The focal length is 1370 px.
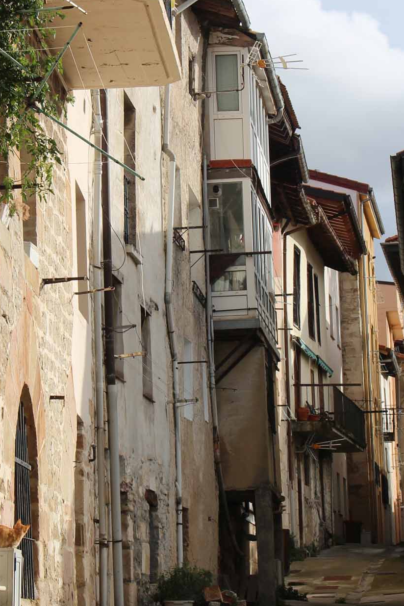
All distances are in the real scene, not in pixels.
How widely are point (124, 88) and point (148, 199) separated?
4.42 meters

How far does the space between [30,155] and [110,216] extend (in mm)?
4518

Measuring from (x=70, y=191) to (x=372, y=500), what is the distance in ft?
111

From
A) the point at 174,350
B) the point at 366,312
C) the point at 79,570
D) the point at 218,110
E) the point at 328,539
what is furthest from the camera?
the point at 366,312

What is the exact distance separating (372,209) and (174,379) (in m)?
30.0

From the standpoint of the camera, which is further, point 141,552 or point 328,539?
point 328,539

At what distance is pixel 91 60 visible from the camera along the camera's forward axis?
12.9 m

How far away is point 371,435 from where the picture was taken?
4660 cm

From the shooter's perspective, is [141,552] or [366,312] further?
[366,312]

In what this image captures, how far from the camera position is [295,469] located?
109 feet

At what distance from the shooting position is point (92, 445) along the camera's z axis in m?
14.8

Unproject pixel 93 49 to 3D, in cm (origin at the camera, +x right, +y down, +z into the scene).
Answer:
(-100, -235, 1265)

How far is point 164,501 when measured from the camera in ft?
62.0

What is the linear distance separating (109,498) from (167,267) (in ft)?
18.3

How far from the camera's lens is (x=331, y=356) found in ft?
134

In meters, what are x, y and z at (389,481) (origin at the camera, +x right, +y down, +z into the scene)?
(7.33, 7.00, 54.17)

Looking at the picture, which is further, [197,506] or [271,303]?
[271,303]

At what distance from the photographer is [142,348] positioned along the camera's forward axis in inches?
713

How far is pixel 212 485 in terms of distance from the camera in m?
23.5

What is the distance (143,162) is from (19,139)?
9197mm

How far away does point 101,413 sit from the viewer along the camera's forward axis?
15.1 meters

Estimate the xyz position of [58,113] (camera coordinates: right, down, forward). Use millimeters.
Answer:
(-1169, -1550, 11133)

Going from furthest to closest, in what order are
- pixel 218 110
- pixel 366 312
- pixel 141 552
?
1. pixel 366 312
2. pixel 218 110
3. pixel 141 552
